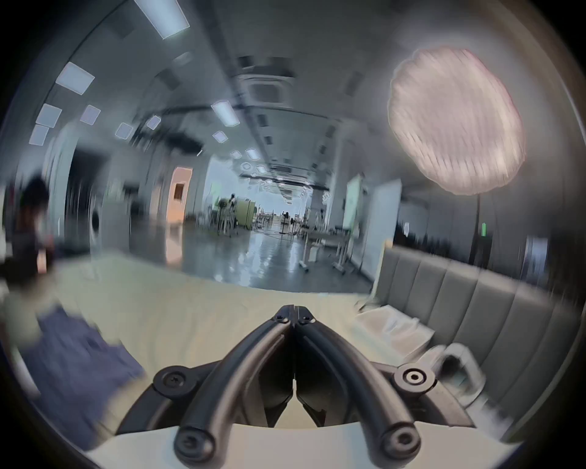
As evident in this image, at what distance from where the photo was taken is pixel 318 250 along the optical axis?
3.88 m

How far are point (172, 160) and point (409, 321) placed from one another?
7.62 m

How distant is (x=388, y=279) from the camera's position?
3.016 feet

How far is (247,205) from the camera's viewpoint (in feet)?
19.15

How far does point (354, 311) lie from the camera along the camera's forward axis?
0.76m

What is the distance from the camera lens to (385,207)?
2.86m

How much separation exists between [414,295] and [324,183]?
5718 mm

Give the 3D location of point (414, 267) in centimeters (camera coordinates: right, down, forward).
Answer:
(58.4, 15.5, 69.6)

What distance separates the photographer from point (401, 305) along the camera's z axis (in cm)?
74.9

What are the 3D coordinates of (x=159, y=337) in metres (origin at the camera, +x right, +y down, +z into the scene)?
(-0.454, 0.351, 0.407)

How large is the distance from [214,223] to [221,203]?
0.73 meters

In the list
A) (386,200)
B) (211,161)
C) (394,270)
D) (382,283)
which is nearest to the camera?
(394,270)

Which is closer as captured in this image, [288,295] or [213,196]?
[288,295]

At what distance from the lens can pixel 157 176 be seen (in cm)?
519.1

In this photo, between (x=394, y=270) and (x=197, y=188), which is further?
(x=197, y=188)

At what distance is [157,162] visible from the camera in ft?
16.66

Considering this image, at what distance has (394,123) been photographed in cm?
82.7

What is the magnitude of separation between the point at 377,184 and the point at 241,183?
439.1 cm

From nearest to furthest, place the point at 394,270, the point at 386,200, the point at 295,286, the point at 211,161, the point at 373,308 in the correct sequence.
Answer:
1. the point at 373,308
2. the point at 394,270
3. the point at 295,286
4. the point at 386,200
5. the point at 211,161

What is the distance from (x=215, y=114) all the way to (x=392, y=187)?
4.61 m

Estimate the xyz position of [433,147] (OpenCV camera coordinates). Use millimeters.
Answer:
(827, -508, 712)

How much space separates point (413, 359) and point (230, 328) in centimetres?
66.2

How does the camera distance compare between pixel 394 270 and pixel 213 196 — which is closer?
pixel 394 270
